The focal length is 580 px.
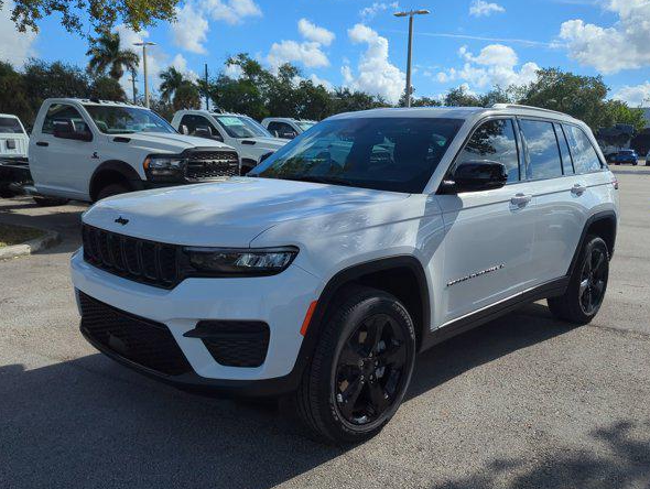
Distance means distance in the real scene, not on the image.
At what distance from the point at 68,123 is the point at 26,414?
21.5 feet

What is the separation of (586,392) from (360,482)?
1.90 m

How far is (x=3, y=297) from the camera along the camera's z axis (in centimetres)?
567

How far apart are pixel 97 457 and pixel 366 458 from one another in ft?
4.54

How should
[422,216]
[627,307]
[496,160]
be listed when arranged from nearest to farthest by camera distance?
[422,216] < [496,160] < [627,307]

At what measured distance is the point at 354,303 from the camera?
2.88 meters

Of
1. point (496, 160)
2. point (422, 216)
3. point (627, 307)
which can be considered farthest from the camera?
point (627, 307)

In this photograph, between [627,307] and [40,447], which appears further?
[627,307]

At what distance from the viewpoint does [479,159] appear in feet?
12.9

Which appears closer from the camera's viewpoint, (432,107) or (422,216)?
(422,216)

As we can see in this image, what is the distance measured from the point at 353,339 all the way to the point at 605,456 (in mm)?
1498

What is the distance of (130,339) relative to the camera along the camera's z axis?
117 inches

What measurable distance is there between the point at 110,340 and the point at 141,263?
53 centimetres

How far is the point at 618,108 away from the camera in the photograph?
64459 mm

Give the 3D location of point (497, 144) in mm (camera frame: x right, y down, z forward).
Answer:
(1232, -712, 4129)

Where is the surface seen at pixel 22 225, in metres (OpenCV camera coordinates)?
(-5.13, -0.33, 9.84)

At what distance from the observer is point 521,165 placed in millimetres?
4325

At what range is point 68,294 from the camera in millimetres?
5817

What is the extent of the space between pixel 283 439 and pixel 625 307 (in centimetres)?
426

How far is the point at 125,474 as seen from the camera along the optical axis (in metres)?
2.82

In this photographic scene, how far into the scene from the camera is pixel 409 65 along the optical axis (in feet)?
83.6

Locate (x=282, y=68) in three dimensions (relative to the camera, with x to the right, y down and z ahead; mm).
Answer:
(-3809, -15792, 52148)

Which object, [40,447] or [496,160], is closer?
[40,447]
